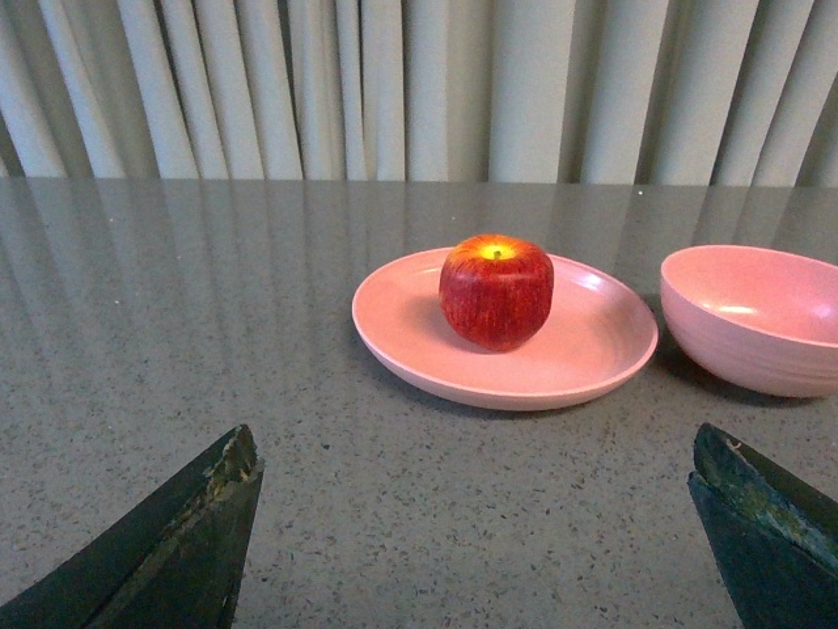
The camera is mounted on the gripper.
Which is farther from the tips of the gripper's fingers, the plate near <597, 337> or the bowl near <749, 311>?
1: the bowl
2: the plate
1
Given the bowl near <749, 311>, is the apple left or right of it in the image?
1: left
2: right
1
